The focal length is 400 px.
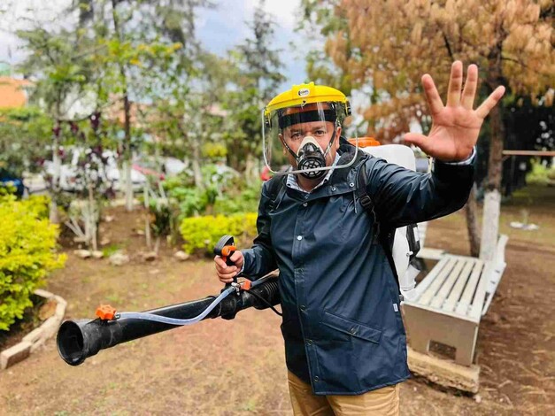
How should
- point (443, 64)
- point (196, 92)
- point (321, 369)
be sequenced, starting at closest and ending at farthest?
point (321, 369) < point (443, 64) < point (196, 92)

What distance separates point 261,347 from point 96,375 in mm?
1426

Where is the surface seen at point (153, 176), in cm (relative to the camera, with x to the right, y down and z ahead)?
(-254, -64, 816)

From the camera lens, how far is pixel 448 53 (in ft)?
15.8

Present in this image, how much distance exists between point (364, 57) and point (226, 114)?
5.62 meters

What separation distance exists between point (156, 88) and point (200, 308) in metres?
7.28

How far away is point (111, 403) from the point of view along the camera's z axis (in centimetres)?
291

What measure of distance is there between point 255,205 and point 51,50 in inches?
168

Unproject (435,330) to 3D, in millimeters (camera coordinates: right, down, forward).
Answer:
(1287, 1001, 3258)

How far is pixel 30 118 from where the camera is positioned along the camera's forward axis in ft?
25.3

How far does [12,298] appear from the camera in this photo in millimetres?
3438

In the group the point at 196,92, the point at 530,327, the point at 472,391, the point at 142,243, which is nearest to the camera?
the point at 472,391

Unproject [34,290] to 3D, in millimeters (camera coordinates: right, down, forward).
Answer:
(-2256, 767, 3697)

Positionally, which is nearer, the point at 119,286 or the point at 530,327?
the point at 530,327

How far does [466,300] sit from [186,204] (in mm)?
4785

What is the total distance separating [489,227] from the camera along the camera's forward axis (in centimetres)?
527

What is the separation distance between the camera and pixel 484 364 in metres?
3.51

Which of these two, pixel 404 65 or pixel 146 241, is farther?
pixel 146 241

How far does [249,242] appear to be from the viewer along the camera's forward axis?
6.68 metres

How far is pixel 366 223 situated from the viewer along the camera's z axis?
1489 mm

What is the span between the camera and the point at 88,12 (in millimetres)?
8906

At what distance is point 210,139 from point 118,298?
19.4ft

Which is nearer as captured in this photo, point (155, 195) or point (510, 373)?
point (510, 373)
